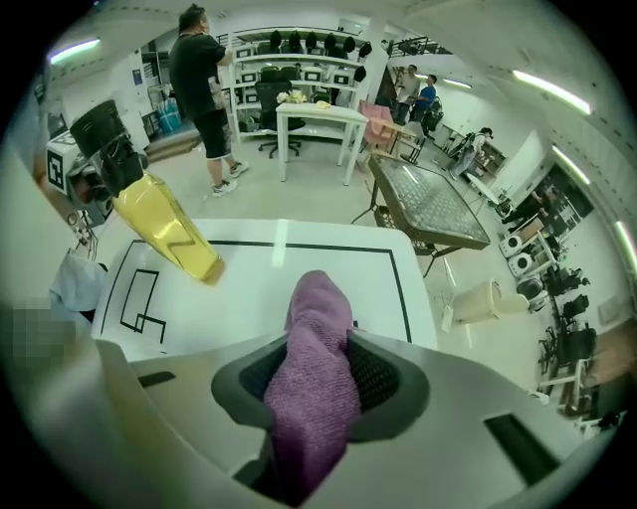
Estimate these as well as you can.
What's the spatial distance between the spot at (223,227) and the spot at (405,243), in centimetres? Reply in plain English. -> Between the spot at (223,227) and the spot at (405,243), the distance is 31.6cm.
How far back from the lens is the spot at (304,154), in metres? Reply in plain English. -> The depth of the spot at (304,154) is 2.021m.
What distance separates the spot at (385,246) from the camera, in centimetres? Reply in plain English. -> Seen from the camera, the spot at (385,246) lies at a depth of 24.1cm.
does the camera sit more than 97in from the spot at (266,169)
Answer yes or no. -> No.
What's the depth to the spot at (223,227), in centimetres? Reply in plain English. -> From where the picture was taken, the spot at (223,227) is about 21.9cm away.
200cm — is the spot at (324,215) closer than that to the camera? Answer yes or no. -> Yes.
